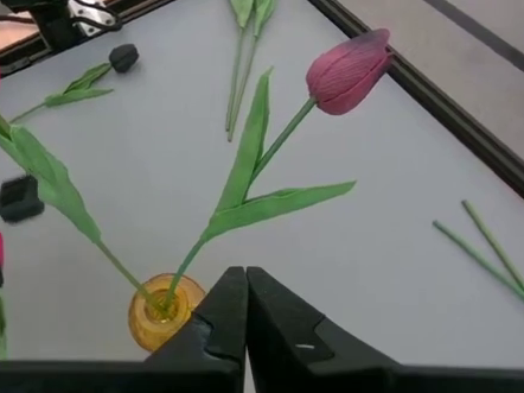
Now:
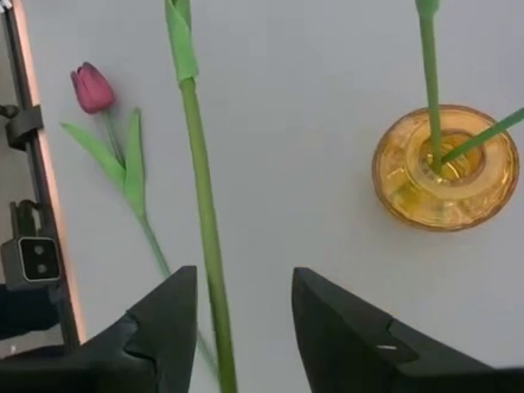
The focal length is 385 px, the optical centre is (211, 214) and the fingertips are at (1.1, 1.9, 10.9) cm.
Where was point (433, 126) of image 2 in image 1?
[145, 296]
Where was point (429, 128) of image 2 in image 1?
[144, 298]
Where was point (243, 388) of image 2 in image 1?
out of view
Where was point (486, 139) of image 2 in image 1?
[174, 290]
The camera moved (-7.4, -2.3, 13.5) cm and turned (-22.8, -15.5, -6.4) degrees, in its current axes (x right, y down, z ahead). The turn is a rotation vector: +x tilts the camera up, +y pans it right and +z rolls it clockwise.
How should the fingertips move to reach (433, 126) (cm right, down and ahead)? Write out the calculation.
In image 1: (145, 296)
Lens distortion: small
Without the rotation = (145, 296) rotated by (22.8, 15.5, 6.4) degrees = (251, 138)
Shift in x = 251 - 433 = -182 px
Pixels from centre = 251 - 211 = 40 px
Depth = (focal length × move right - pixels from centre × move ahead) / shift = (385 × (-7.4) - 40 × 13.5) / (-182) = (-2849 - 540) / (-182) = -3389 / (-182) = 18.6 cm
Right of the camera = (x - centre x) × depth / focal length = (433 - 211) × 18.6 / 385 = 10.7 cm
Down from the camera = (y - centre y) × depth / focal length = (126 - 214) × 18.6 / 385 = -4.3 cm
From the fingertips = (right, down, depth) - fingertips = (10.7, -4.3, 18.6) - (1.1, 1.9, 10.9) = (9.6, -6.2, 7.7) cm
Is that point where the fingertips would close? no
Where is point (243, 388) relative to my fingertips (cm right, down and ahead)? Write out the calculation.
In image 1: out of view, so can't triangulate
Estimated depth ≈ 31.6 cm
Right of the camera = (x - centre x) × depth / focal length = (243 - 211) × 31.6 / 385 = 2.6 cm
Down from the camera = (y - centre y) × depth / focal length = (388 - 214) × 31.6 / 385 = 14.3 cm
From the fingertips = (right, down, depth) - fingertips = (2.6, 14.3, 31.6) - (1.1, 1.9, 10.9) = (1.5, 12.4, 20.7) cm
Is that point where the fingertips would close? no
